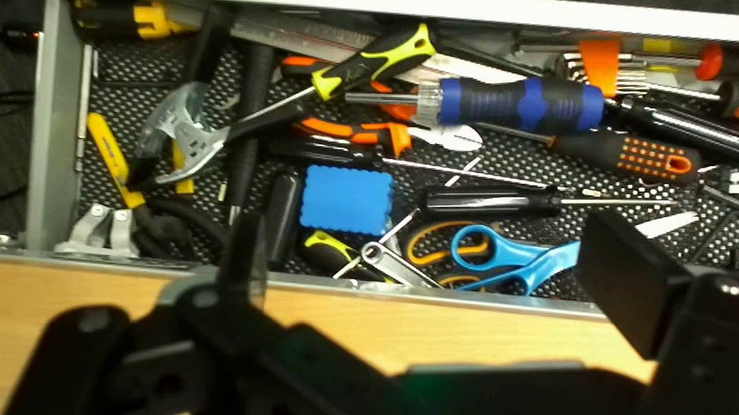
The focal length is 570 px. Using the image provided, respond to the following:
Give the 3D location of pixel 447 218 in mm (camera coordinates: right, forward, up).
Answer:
(66, 491, -9)

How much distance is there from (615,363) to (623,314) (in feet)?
0.055

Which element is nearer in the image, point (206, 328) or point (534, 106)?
point (206, 328)

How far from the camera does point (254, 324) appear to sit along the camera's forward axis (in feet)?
0.318

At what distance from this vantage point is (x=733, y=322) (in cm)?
10.4

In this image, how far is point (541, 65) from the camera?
487 mm

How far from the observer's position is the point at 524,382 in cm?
7.4

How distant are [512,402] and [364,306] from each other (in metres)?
0.054

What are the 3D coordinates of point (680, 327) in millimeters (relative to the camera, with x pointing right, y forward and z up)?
(50, 96, -20)

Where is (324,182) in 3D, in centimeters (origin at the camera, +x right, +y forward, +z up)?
(-3.9, 48.2, 2.1)

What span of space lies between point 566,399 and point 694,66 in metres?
0.486

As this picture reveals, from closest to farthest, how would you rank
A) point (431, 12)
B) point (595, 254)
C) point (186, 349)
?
point (186, 349) < point (595, 254) < point (431, 12)

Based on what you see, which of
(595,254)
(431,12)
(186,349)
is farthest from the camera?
(431,12)

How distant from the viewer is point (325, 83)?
0.468 meters

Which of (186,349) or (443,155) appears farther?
(443,155)

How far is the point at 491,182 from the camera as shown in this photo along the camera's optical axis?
1.635 ft

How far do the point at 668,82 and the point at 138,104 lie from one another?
0.447m

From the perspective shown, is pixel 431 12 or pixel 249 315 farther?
pixel 431 12

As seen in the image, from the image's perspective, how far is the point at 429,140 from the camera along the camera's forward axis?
490mm

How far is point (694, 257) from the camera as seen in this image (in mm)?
502

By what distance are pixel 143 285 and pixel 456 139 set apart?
278mm

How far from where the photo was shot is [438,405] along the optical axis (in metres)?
0.075

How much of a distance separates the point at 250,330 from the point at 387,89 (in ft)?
1.319
